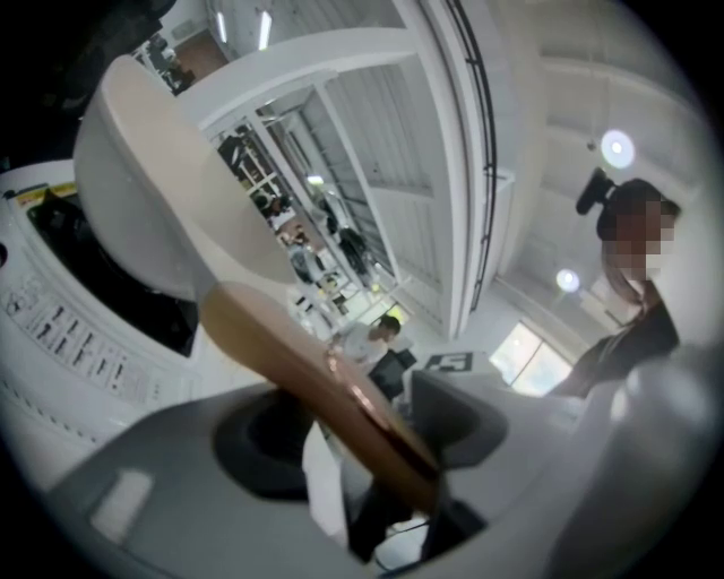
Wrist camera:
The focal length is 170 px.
The z-distance from the camera to the spot at (424,253) is 3.02m.
The photo places the spot at (477,149) at a depth of 1.10m.
Comparing how far the spot at (423,184) and the spot at (434,286) are from the camera, the farther is the spot at (434,286).
